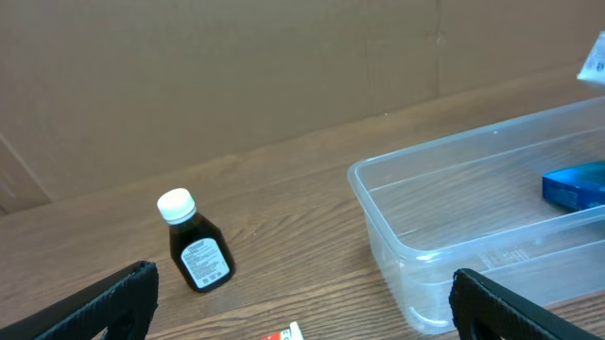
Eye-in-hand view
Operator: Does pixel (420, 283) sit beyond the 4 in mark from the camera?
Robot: yes
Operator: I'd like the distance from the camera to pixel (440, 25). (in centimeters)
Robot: roughly 56.9 cm
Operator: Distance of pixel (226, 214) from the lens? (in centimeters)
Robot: roughly 43.6 cm
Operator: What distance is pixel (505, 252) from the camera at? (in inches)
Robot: roughly 8.0 in
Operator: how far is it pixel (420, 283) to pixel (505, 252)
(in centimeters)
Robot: roughly 6.0 cm
